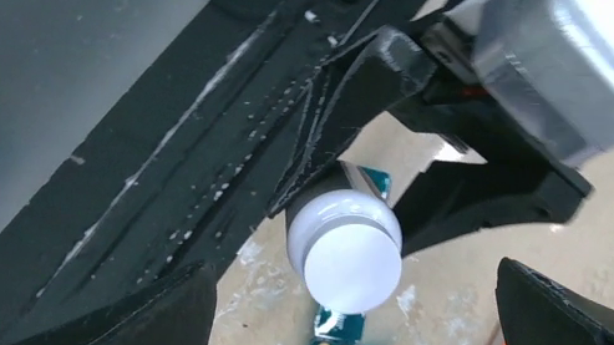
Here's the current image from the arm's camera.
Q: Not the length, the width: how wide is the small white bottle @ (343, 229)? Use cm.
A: 4.7 centimeters
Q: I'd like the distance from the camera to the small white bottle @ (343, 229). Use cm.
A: 18.6 centimeters
